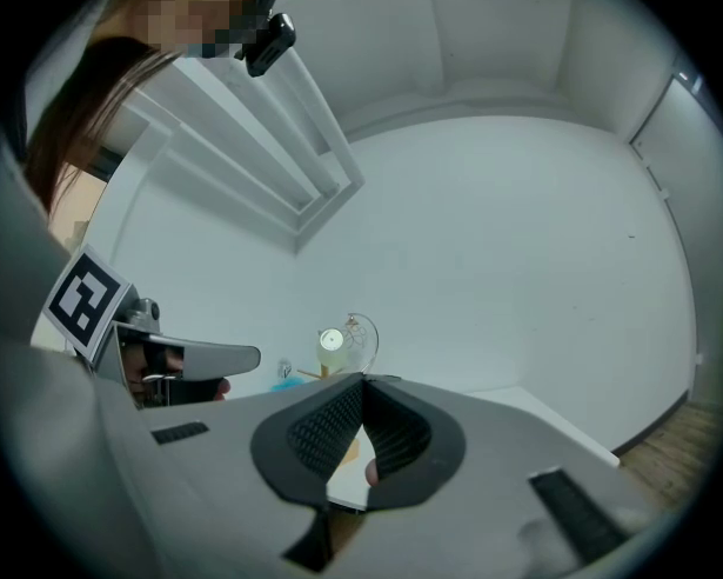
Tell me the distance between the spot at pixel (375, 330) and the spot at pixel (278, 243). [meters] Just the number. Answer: 0.777
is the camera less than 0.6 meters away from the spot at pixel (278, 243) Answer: No
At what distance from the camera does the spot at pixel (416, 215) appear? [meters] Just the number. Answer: 0.892
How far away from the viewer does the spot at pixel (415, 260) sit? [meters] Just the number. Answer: 0.857
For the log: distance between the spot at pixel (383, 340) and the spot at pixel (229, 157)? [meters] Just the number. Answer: 1.258
